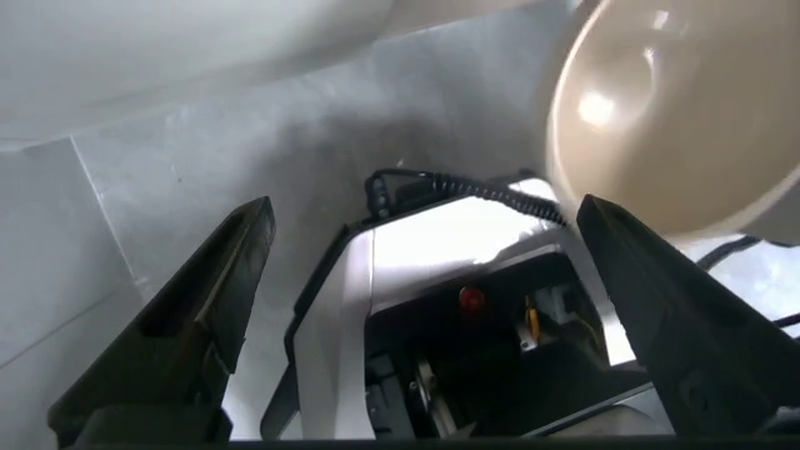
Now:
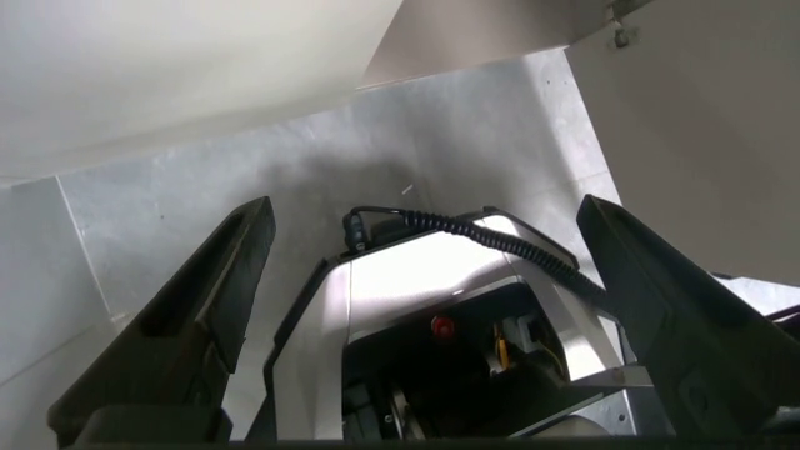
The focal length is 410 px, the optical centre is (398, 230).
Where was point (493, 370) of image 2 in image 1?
[523, 342]
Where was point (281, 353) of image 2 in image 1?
[302, 323]
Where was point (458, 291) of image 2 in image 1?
[489, 261]
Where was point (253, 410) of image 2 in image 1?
[276, 375]
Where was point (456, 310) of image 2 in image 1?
[487, 281]
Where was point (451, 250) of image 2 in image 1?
[483, 216]
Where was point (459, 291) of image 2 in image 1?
[491, 261]
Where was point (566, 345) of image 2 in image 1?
[605, 318]
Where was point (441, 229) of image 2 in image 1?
[472, 194]
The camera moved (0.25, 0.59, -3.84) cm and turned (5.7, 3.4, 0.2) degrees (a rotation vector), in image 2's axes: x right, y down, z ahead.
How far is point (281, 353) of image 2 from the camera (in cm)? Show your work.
Match in image 1: (302, 323)
Lens distortion: small
With the camera's turn undone = (302, 323) rotated by (-5.7, -3.4, -0.2) degrees = (273, 369)
Parallax in y = 369 - 353 = 16 px
Pixels from centre = 369 - 230 = 139 px
Depth = (focal length × move down - pixels from centre × move ahead) / parallax = (410 × 0.59 - 139 × (-3.84)) / 16 = (241.9 - (-533.76)) / 16 = 775.66 / 16 = 48.5 cm
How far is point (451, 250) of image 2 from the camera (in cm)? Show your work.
Match in image 1: (483, 216)
Lens distortion: small
With the camera's turn undone = (483, 216) rotated by (-5.7, -3.4, -0.2) degrees = (458, 257)
Parallax in x = 458 - 451 = 7 px, too small to triangulate
Depth by eye ≈ 50.0 cm
